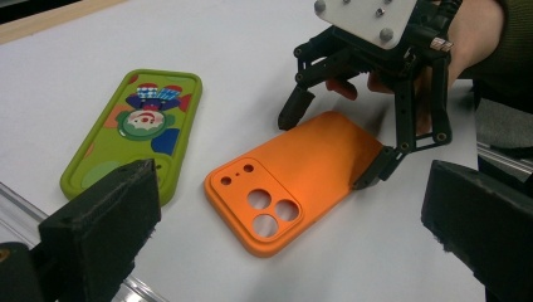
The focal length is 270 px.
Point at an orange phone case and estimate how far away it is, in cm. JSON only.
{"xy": [296, 170], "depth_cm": 21.3}
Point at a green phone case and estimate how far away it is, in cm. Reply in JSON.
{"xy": [135, 135], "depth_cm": 22.0}
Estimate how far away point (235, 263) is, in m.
0.175
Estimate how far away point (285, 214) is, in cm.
18.9
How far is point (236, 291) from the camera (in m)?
0.164
